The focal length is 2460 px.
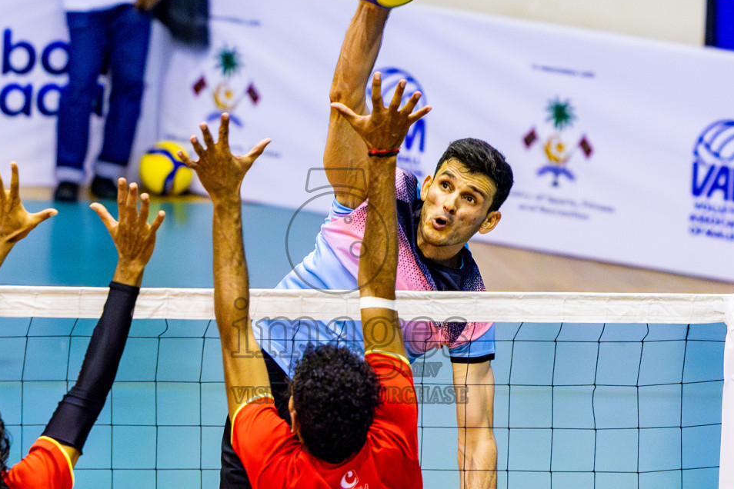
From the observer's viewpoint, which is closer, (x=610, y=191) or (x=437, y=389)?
(x=437, y=389)

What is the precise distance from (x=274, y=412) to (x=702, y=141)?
14621 mm

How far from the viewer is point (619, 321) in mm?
8745

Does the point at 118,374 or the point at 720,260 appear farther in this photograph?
the point at 720,260

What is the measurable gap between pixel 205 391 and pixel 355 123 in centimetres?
945

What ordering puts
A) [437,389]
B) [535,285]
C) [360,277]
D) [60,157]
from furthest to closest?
[60,157] → [535,285] → [437,389] → [360,277]

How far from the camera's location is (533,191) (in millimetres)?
22882

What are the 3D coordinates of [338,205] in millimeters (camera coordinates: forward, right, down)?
(8722, -102, -138)

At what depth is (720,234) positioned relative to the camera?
837 inches

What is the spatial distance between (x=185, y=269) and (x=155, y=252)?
4.23 ft

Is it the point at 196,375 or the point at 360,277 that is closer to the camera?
the point at 360,277

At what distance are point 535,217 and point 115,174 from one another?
4.81m

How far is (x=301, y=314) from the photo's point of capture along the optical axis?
8355 millimetres

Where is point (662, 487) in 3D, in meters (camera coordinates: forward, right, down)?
(13.86, 1.66, 1.37)

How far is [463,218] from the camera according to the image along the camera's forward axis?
838cm

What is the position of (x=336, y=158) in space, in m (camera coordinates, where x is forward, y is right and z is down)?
(8.43, -0.10, -0.29)

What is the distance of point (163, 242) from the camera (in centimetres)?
2191

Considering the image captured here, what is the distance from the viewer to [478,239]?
23418 millimetres

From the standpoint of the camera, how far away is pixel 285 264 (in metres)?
21.0

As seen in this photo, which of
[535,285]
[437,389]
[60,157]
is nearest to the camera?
[437,389]

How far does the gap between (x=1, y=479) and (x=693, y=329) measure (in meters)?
13.8

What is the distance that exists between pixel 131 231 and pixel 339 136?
1439 mm

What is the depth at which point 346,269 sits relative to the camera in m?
8.59
